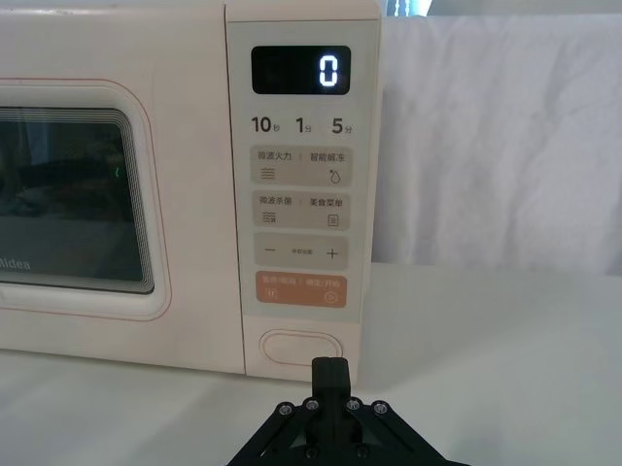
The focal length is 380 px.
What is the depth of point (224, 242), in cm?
24.6
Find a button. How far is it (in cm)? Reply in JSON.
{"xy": [284, 347], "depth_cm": 27.0}
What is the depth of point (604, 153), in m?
0.50
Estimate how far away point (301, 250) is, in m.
0.24
